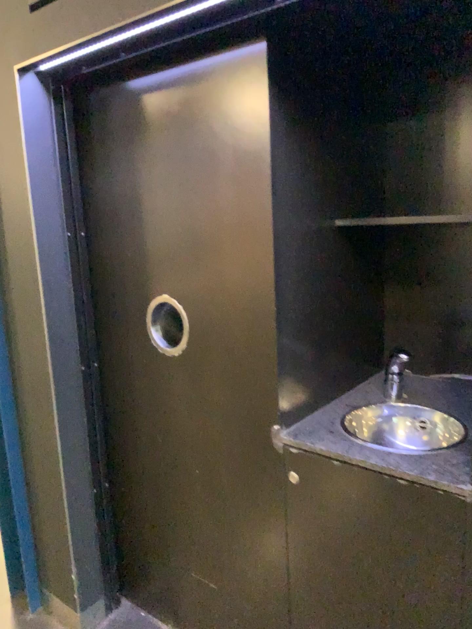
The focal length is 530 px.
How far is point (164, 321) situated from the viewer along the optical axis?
167 centimetres

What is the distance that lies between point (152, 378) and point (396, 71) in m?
1.21

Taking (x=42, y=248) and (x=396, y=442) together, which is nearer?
(x=396, y=442)

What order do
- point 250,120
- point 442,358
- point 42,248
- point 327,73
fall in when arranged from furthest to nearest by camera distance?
1. point 442,358
2. point 42,248
3. point 327,73
4. point 250,120

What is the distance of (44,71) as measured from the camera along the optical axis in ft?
4.91

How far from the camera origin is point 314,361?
1.50 metres

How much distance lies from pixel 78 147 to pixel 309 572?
4.77ft

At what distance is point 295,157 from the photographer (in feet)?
4.38

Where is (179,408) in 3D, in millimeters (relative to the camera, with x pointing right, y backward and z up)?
(-172, -1633, -312)

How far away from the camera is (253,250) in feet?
4.43

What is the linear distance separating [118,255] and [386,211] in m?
0.90

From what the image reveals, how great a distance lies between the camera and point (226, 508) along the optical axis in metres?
1.58

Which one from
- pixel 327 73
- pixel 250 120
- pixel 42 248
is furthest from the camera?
pixel 42 248

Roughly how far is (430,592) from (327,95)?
1.27 meters

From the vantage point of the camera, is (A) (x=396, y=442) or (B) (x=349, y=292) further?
(B) (x=349, y=292)

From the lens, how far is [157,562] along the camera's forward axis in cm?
183

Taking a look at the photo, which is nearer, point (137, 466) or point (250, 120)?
point (250, 120)

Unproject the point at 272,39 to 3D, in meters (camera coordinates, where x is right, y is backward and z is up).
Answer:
(0.09, -1.26, 0.64)

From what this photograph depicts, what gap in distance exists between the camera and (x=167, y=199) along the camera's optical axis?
151 cm

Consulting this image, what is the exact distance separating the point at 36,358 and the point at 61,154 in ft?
2.18

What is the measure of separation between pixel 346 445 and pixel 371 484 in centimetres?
13

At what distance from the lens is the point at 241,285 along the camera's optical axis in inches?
55.0

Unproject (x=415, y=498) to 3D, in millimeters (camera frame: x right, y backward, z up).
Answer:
(404, -1178, -429)
